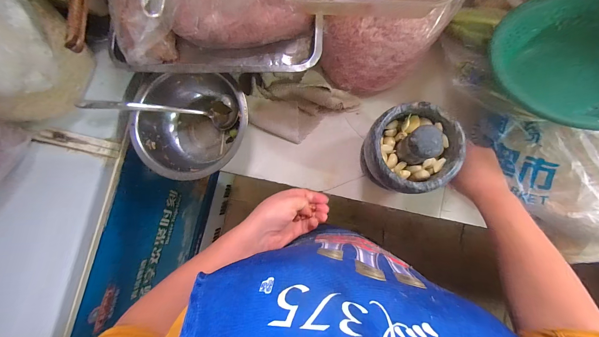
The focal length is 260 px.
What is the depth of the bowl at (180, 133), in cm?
53.5
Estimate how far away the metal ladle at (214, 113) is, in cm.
52.1
